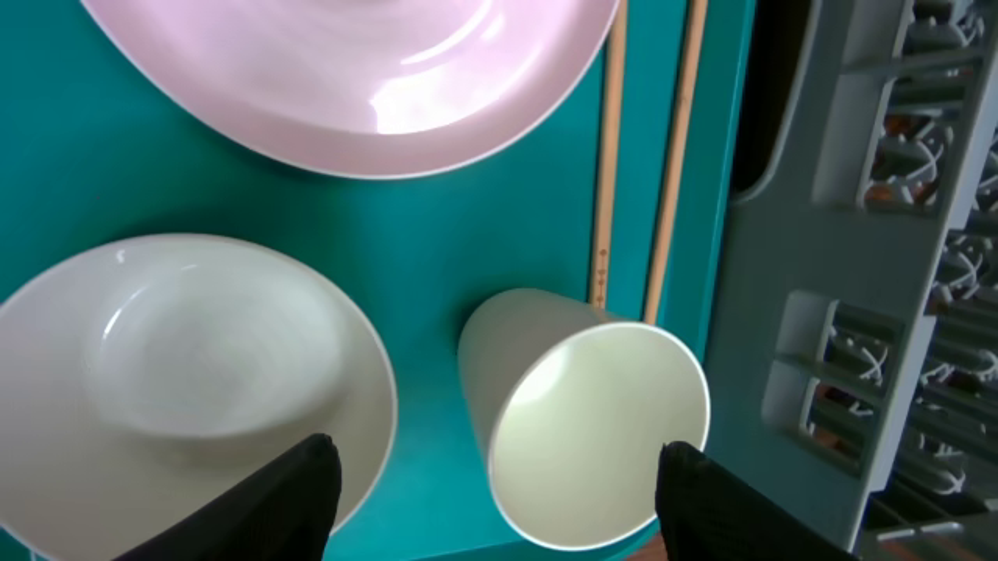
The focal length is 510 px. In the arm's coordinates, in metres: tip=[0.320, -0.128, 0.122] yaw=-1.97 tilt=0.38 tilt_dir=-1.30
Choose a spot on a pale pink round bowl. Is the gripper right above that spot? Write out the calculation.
Pale pink round bowl: at (368, 88)
Going straight down, the gripper lands at: (407, 295)
Gap right in the picture: about -0.013 m
Gap up in the picture: about 0.082 m
Picture right, in the arm's axes = (cos(yaw), sin(yaw)) = (cos(-1.97), sin(-1.97)) = (-0.389, -0.921)
Picture up, in the arm's axes = (-sin(yaw), cos(yaw)) = (0.921, -0.389)
Move = gap right * picture right + gap up * picture up = -0.013 * (-0.389, -0.921) + 0.082 * (0.921, -0.389) = (0.081, -0.020) m
New position = tip + move = (0.320, -0.128) + (0.081, -0.020) = (0.401, -0.148) m
Length of the move = sqrt(0.081^2 + (-0.020)^2) = 0.083 m
Lined up (within 0.02 m)? 0.083 >= 0.02, so no
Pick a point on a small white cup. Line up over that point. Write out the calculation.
Small white cup: at (583, 382)
Going straight down, the gripper lands at: (407, 295)
Gap right in the picture: about 0.071 m
Gap up in the picture: about -0.036 m
Picture right, in the arm's axes = (cos(yaw), sin(yaw)) = (cos(-1.97), sin(-1.97)) = (-0.389, -0.921)
Picture up, in the arm's axes = (-sin(yaw), cos(yaw)) = (0.921, -0.389)
Move = gap right * picture right + gap up * picture up = 0.071 * (-0.389, -0.921) + (-0.036) * (0.921, -0.389) = (-0.061, -0.051) m
New position = tip + move = (0.320, -0.128) + (-0.061, -0.051) = (0.259, -0.179) m
Length of the move = sqrt((-0.061)^2 + (-0.051)^2) = 0.080 m
Lined up to begin with (within 0.02 m)? 0.080 >= 0.02, so no
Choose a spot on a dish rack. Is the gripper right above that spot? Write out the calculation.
Dish rack: at (853, 345)
Going straight down, the gripper lands at: (407, 295)
Gap right in the picture: about 0.164 m
Gap up in the picture: about -0.012 m
Picture right, in the arm's axes = (cos(yaw), sin(yaw)) = (cos(-1.97), sin(-1.97)) = (-0.389, -0.921)
Picture up, in the arm's axes = (-sin(yaw), cos(yaw)) = (0.921, -0.389)
Move = gap right * picture right + gap up * picture up = 0.164 * (-0.389, -0.921) + (-0.012) * (0.921, -0.389) = (-0.075, -0.146) m
New position = tip + move = (0.320, -0.128) + (-0.075, -0.146) = (0.245, -0.274) m
Length of the move = sqrt((-0.075)^2 + (-0.146)^2) = 0.164 m
Lined up (within 0.02 m)? 0.164 >= 0.02, so no
